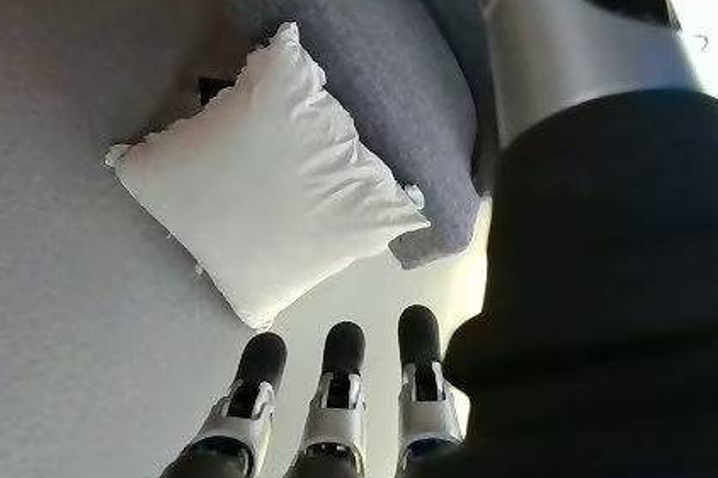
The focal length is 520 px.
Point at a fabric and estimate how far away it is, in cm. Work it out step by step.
Location: (266, 184)
Edges: (181, 243), (355, 126)
Size in the image = √((355 − 181)² + (243 − 126)²) = 210 px
True size ≈ 33.0 cm
Distance = focal length × true size ÷ size in the image = 520 × 33.0 ÷ 210 = 81.7 cm
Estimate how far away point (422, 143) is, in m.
0.918
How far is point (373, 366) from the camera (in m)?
1.180
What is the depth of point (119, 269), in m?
0.787
